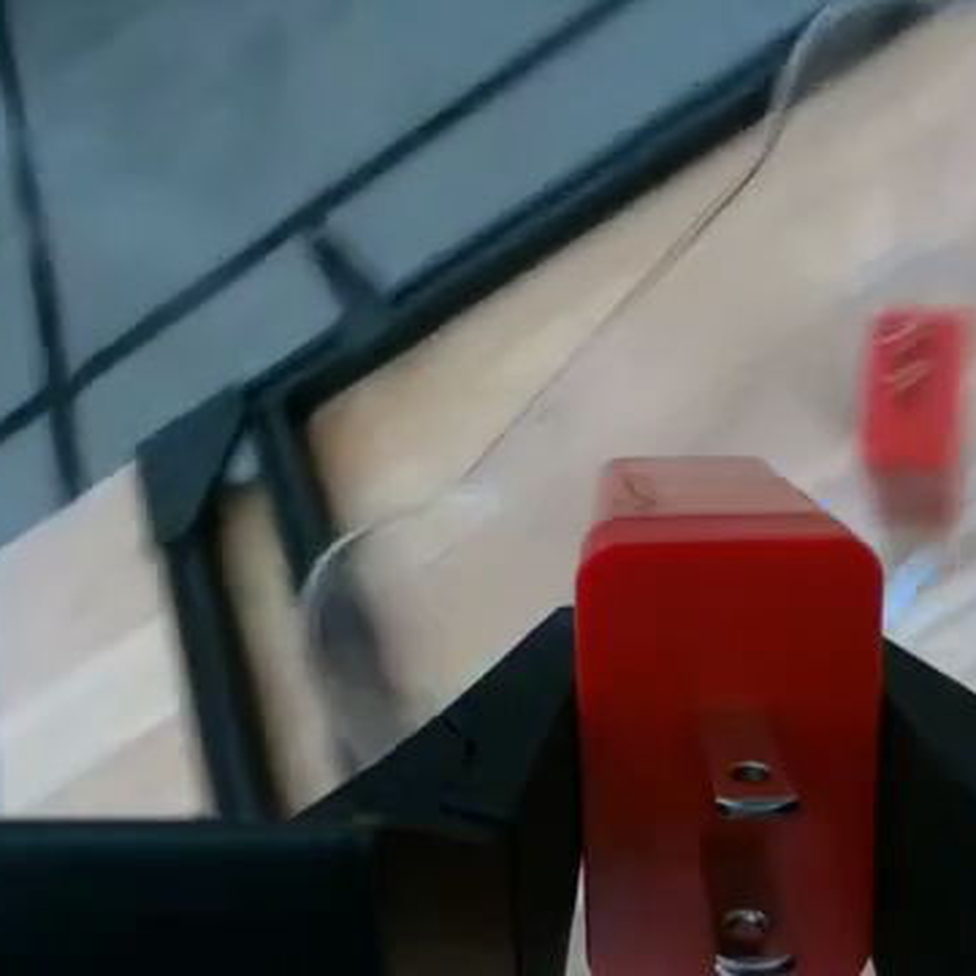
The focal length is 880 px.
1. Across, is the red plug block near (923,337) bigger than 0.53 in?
Yep
